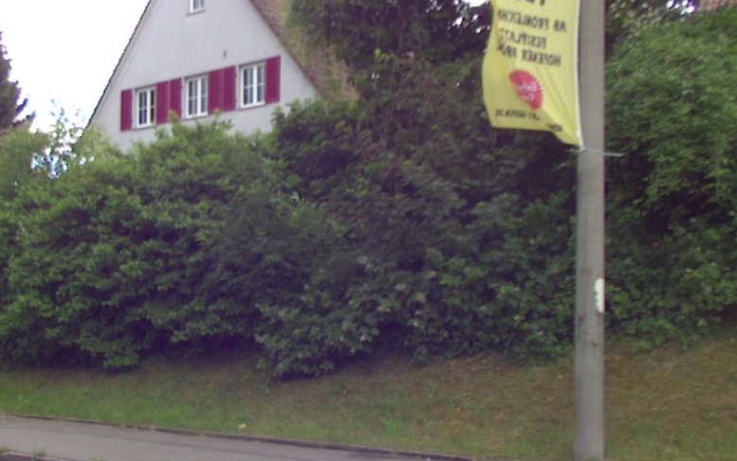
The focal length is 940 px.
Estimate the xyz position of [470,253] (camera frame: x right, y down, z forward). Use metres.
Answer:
(1.36, 0.32, 13.32)

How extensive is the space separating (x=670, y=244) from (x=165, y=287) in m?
7.33

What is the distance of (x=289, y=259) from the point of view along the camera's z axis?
13.8m

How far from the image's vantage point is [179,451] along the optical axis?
36.9 ft

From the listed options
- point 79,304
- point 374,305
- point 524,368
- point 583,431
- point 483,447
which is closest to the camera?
point 583,431

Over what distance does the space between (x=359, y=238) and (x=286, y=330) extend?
1.71m

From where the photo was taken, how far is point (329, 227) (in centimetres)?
1322

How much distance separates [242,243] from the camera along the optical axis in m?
13.5

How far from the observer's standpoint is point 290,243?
1403cm

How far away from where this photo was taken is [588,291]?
476 inches

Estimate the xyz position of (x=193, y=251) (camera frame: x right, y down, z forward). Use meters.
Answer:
(-2.86, 0.32, 15.11)

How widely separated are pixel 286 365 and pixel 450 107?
4.17m

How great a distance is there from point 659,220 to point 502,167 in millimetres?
2446

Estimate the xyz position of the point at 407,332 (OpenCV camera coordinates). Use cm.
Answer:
(52, 142, 1356)

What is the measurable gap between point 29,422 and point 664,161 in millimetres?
9919

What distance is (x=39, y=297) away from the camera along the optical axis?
15514 millimetres

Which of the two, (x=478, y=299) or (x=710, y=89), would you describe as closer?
(x=710, y=89)

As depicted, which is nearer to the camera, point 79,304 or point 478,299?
point 478,299

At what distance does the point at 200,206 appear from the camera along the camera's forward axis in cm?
1546

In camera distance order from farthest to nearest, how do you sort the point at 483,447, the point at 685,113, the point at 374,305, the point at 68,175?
the point at 68,175 → the point at 374,305 → the point at 685,113 → the point at 483,447

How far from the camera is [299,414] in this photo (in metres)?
12.5

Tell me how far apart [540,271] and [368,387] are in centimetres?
271

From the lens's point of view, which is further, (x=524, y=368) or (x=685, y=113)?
(x=524, y=368)
